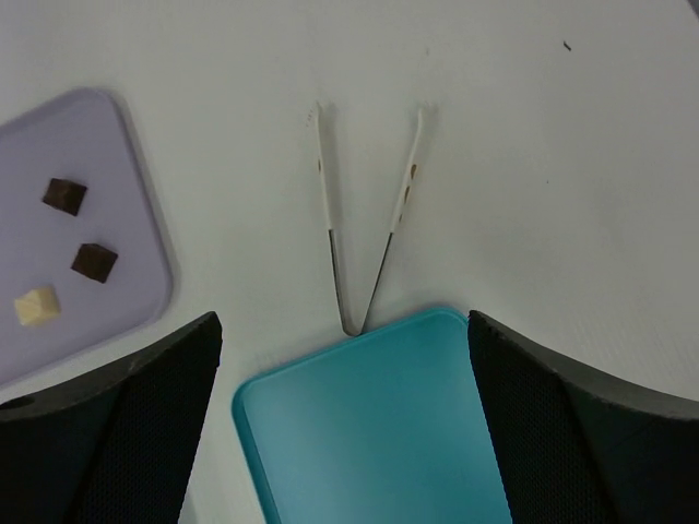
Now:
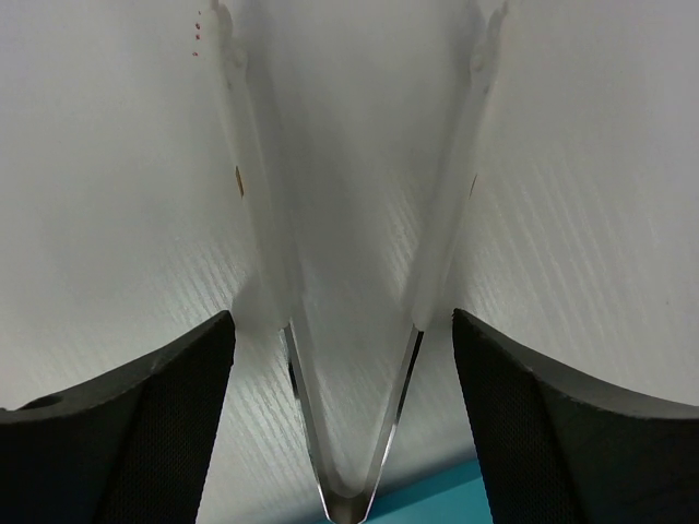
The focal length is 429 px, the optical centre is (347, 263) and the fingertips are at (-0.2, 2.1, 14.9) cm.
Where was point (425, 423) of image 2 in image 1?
[395, 293]
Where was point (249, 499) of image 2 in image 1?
[303, 333]
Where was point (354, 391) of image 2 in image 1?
[361, 270]
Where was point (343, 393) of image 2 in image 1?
[356, 271]
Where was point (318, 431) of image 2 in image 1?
[342, 291]
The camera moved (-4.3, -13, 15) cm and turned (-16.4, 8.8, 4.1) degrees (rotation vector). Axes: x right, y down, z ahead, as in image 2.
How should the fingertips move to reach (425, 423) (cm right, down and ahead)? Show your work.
In image 1: (395, 293)
Lens distortion: small
With the camera's turn undone = (395, 293) rotated by (16.4, -8.8, -4.1) degrees = (326, 168)
Parallax in y = 168 − 423 = -255 px
Pixels from centre = 168 − 263 = -95 px
Depth = (focal length × move down − pixels from centre × move ahead) / parallax = (429 × (-13) − (-95) × 15) / (-255) = (-5577 − (-1425)) / (-255) = -4152 / (-255) = 16.3 cm
Right of the camera = (x − centre x) × depth / focal length = (425 − 347) × 16.3 / 429 = 3.0 cm
Down from the camera = (y − centre y) × depth / focal length = (423 − 263) × 16.3 / 429 = 6.1 cm
From the fingertips = (right, down, depth) − fingertips = (3.0, 6.1, 16.3) − (-0.2, 2.1, 14.9) = (3.2, 4.0, 1.4) cm
Would the fingertips close on that exact spot? no
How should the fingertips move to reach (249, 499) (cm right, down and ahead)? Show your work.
In image 1: (303, 333)
Lens distortion: small
With the camera's turn undone = (303, 333) rotated by (16.4, -8.8, -4.1) degrees = (236, 215)
Parallax in y = 215 − 499 = -284 px
Pixels from centre = 215 − 263 = -48 px
Depth = (focal length × move down − pixels from centre × move ahead) / parallax = (429 × (-13) − (-48) × 15) / (-284) = (-5577 − (-720)) / (-284) = -4857 / (-284) = 17.1 cm
Right of the camera = (x − centre x) × depth / focal length = (249 − 347) × 17.1 / 429 = -3.9 cm
Down from the camera = (y − centre y) × depth / focal length = (499 − 263) × 17.1 / 429 = 9.4 cm
From the fingertips = (right, down, depth) − fingertips = (-3.9, 9.4, 17.1) − (-0.2, 2.1, 14.9) = (-3.7, 7.3, 2.2) cm
Would the fingertips close on that exact spot? no
